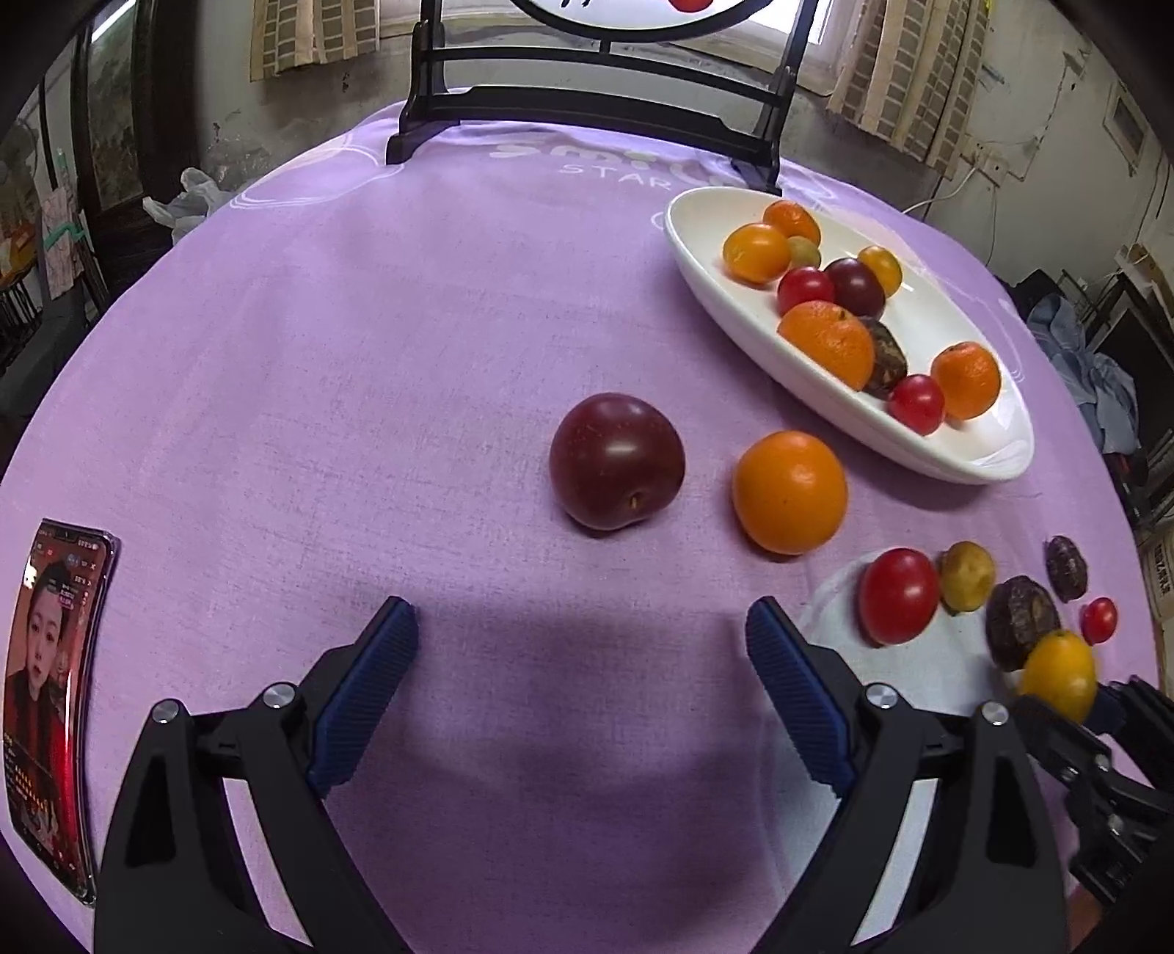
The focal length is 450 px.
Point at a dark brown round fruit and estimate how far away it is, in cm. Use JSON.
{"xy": [617, 455], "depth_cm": 11.5}
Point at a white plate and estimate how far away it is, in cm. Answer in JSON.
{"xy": [858, 415], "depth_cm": 13.5}
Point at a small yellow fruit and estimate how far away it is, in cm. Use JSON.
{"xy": [960, 581], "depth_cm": 12.4}
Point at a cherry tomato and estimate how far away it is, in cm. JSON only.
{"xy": [899, 584], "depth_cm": 11.2}
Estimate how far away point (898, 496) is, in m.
0.16
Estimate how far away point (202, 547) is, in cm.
11.1
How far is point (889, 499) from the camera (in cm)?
15.8
